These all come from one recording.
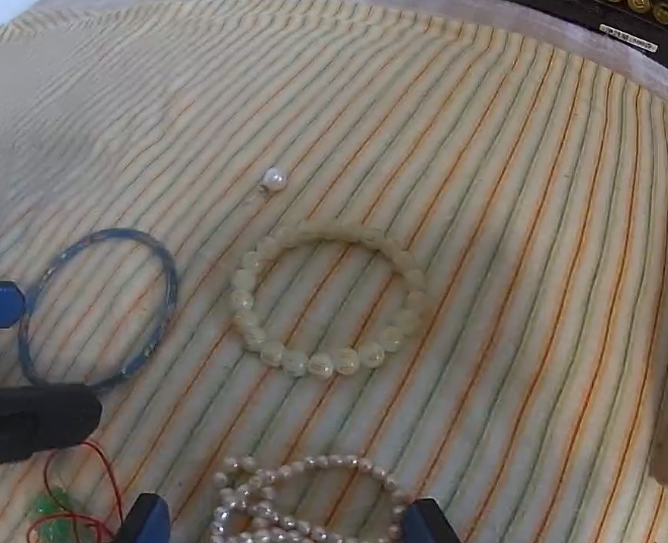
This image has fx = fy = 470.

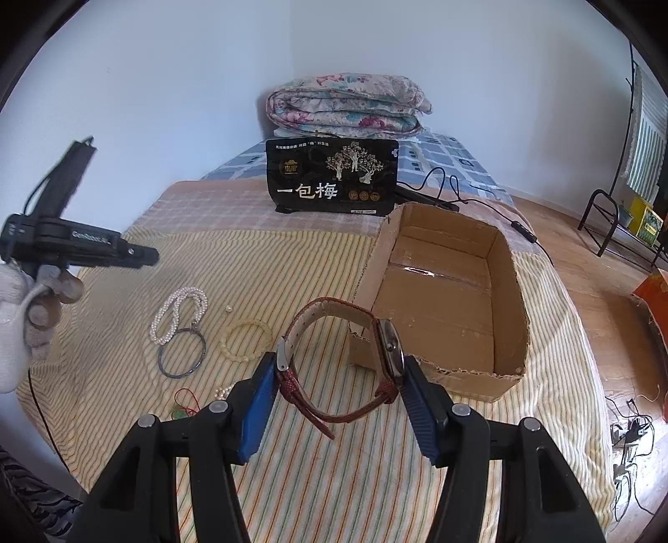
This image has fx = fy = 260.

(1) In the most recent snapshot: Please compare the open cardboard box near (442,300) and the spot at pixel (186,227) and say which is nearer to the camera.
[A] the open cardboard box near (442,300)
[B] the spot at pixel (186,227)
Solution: A
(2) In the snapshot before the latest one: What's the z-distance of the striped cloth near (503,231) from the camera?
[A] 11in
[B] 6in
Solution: B
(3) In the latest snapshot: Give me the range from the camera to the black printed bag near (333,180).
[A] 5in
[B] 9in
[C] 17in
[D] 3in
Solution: C
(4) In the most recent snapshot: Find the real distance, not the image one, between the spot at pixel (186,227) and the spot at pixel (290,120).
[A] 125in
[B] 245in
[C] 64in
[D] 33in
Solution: D
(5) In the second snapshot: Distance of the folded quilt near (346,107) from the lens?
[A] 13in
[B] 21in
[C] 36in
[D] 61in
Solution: C
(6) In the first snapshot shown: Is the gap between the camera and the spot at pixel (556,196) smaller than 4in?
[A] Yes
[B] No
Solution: B
